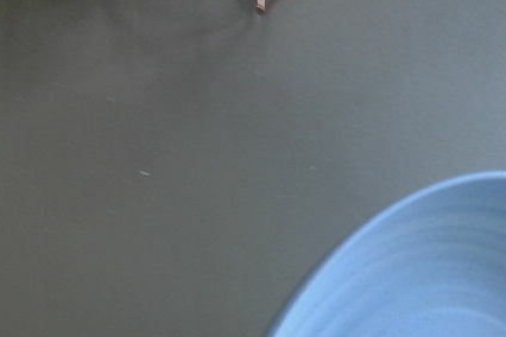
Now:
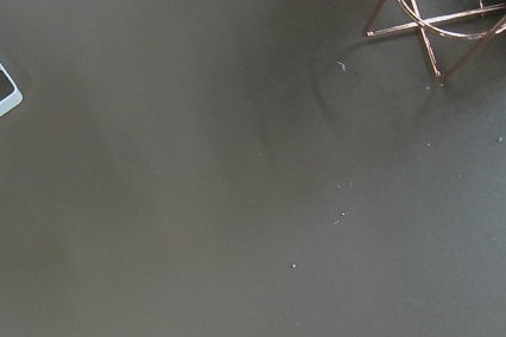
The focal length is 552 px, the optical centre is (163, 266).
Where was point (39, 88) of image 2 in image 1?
out of view
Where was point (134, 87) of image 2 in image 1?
out of view
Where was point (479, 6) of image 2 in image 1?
out of view
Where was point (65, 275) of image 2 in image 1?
out of view
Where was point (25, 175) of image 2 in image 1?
out of view
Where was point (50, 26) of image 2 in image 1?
out of view
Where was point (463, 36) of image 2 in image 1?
out of view
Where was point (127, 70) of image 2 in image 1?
out of view
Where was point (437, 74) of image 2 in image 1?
out of view
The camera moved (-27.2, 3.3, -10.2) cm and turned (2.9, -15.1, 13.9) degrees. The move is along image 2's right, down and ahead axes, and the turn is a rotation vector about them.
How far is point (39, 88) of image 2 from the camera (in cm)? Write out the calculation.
Match in image 1: out of view, so can't triangulate
Estimated depth ≈ 39.5 cm
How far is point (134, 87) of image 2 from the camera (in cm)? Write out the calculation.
Match in image 1: out of view, so can't triangulate
Estimated depth ≈ 39.3 cm
